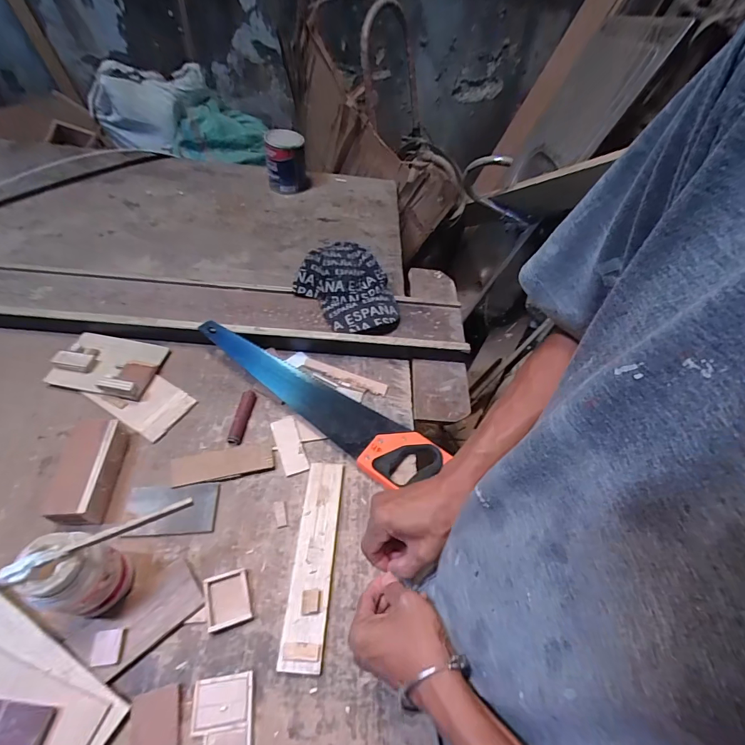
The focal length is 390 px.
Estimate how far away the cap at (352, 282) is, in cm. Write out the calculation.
Edges: (292, 292), (392, 292)
Real size ≈ 21.1 cm
Size in pixels = 392 - 292 = 100 px
Distance = focal length * real size / size in pixels = 390 * 21.1 / 100 = 82.3 cm
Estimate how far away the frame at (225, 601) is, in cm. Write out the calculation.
Edges: (222, 574), (230, 628)
Real size ≈ 7.3 cm
Size in pixels = sqrt((230 - 222)^2 + (628 - 574)^2) = 55 px
Distance = focal length * real size / size in pixels = 390 * 7.3 / 55 = 51.8 cm
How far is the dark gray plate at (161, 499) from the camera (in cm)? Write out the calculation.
Edges: (125, 513), (217, 508)
Real size ≈ 13.7 cm
Size in pixels = sqrt((217 - 125)^2 + (513 - 508)^2) = 92 px
Distance = focal length * real size / size in pixels = 390 * 13.7 / 92 = 58.1 cm
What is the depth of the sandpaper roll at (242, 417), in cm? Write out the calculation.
Edges: (251, 389), (232, 445)
Real size ≈ 10.2 cm
Size in pixels = sqrt((251 - 232)^2 + (445 - 389)^2) = 59 px
Distance = focal length * real size / size in pixels = 390 * 10.2 / 59 = 67.4 cm
